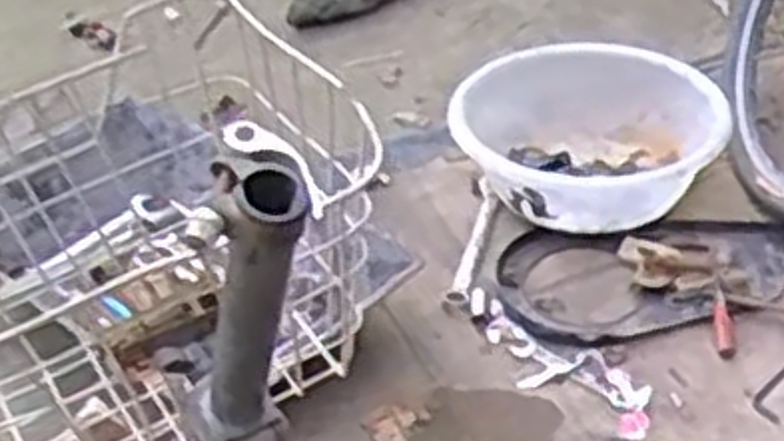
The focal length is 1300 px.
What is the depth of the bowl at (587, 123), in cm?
166.2
